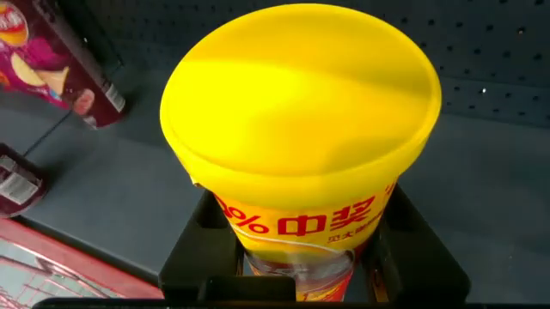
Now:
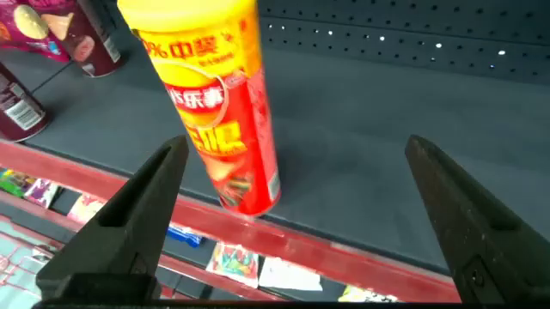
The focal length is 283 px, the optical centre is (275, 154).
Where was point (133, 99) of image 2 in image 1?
[139, 160]
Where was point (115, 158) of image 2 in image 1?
[118, 244]
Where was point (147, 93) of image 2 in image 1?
[154, 151]
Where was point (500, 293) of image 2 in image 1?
on the gripper
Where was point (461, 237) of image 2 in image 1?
on the gripper
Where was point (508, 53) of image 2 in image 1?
out of view
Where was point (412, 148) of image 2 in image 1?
on the gripper
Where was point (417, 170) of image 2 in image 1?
on the gripper
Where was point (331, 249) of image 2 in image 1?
out of view
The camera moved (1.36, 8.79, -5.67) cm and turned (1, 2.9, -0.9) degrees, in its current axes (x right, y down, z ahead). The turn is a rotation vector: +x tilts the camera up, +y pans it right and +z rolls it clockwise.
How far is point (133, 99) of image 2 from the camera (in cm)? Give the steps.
In image 1: (139, 160)
Lens distortion: small
With the camera's turn undone = (139, 160) rotated by (-1, -2.9, 0.9) degrees = (121, 163)
Shift in y = 163 - 99 = 64 px
Pixels from centre = 163 - 154 = 9 px
Depth = (focal length * move down - pixels from centre * move ahead) / shift = (283 * 8.79 - 9 * (-5.67)) / 64 = (2487.57 - (-51.03)) / 64 = 2538.6 / 64 = 39.7 cm
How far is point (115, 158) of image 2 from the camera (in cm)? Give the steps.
In image 1: (118, 244)
Lens distortion: small
With the camera's turn undone = (118, 244) rotated by (-1, -2.9, 0.9) degrees = (96, 250)
Shift in y = 250 - 158 = 92 px
Pixels from centre = 250 - 154 = 96 px
Depth = (focal length * move down - pixels from centre * move ahead) / shift = (283 * 8.79 - 96 * (-5.67)) / 92 = (2487.57 - (-544.32)) / 92 = 3031.89 / 92 = 33.0 cm
